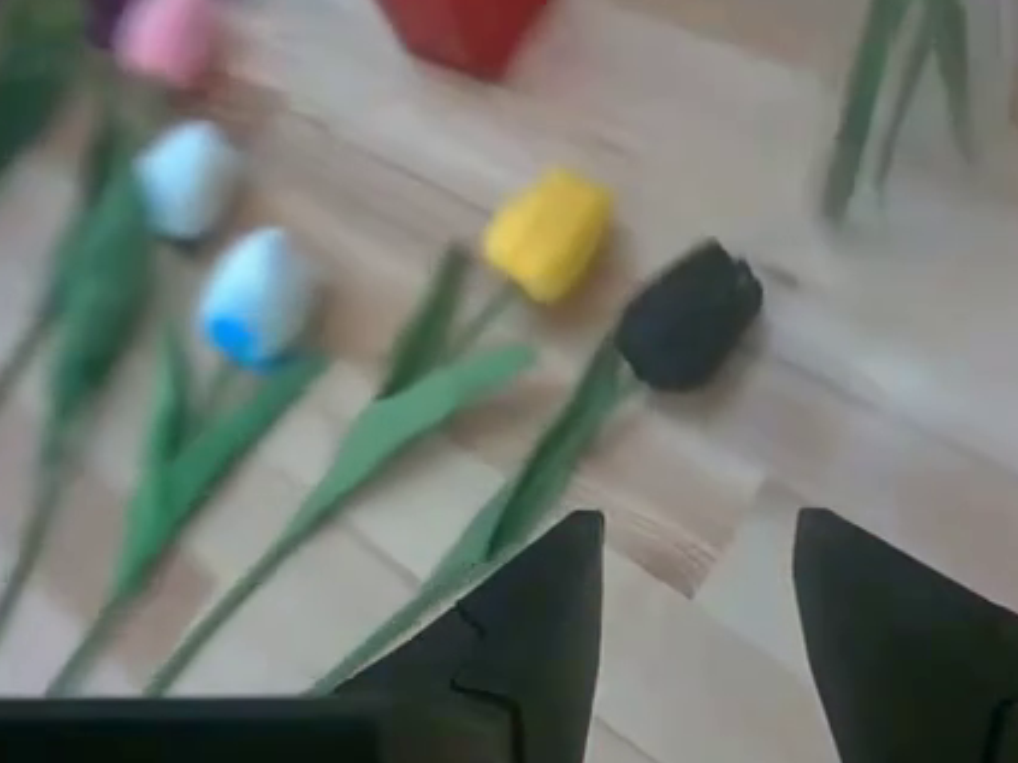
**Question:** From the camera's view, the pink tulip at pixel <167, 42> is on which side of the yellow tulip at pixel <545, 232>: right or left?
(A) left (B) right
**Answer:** (A)

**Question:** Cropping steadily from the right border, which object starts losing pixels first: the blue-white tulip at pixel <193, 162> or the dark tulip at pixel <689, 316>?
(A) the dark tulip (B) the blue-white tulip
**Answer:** (A)

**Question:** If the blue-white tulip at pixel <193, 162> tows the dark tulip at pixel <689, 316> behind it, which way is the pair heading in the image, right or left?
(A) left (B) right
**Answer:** (A)

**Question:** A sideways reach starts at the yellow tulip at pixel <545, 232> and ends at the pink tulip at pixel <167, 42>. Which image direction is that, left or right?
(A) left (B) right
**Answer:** (A)

